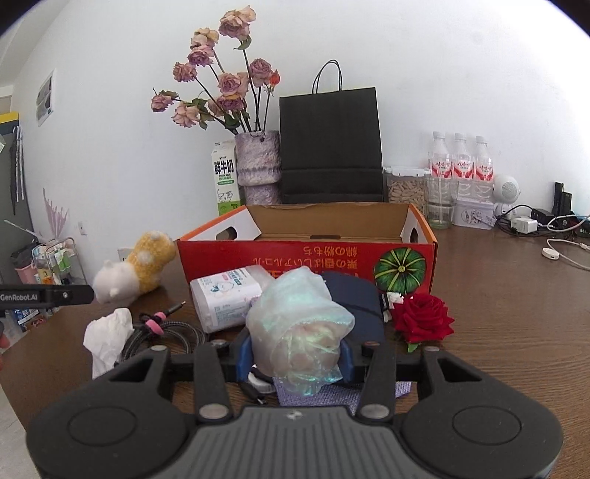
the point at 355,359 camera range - 4in
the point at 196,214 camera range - 37in
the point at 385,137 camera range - 26in
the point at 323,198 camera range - 26in
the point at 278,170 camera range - 28in
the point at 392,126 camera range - 25in
